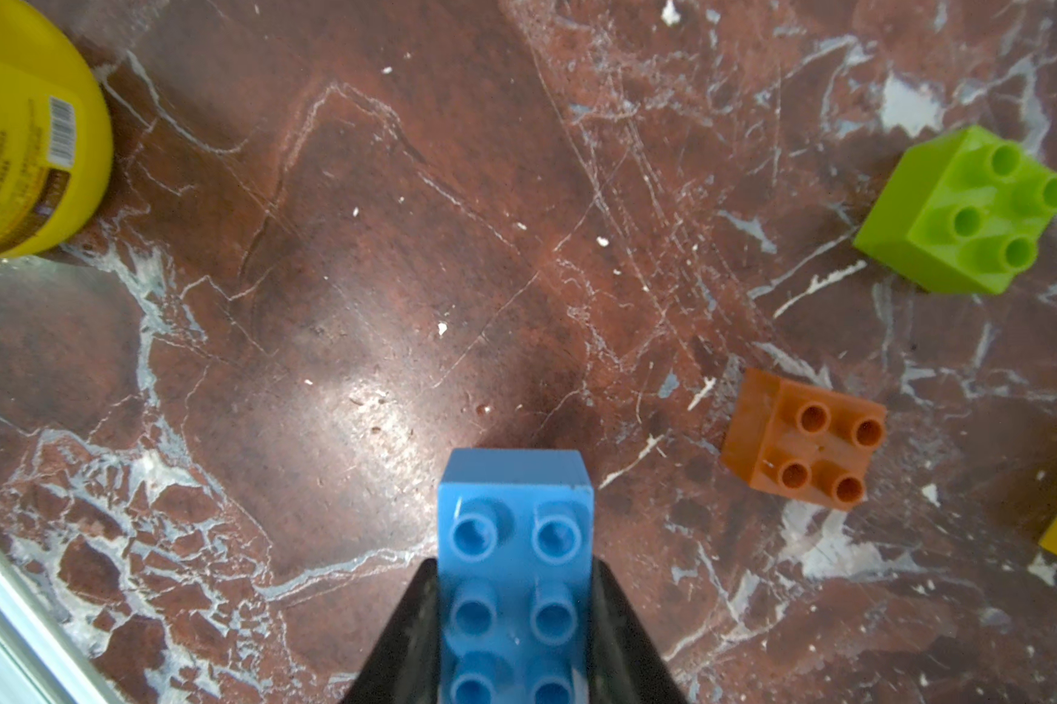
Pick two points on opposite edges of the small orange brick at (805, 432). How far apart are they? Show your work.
Real size ~ 3.0 cm
Edges: (787, 497), (818, 388)
Apparent size = sqrt((818 - 787)**2 + (497 - 388)**2) = 113 px
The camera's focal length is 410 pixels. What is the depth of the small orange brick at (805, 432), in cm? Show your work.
Depth = focal length * real size / apparent size = 410 * 3.0 / 113 = 10.9 cm
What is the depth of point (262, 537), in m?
0.15
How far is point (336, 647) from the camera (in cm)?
15.1
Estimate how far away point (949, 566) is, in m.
0.14
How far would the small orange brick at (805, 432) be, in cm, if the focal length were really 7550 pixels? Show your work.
Depth = focal length * real size / apparent size = 7550 * 3.0 / 113 = 200.4 cm
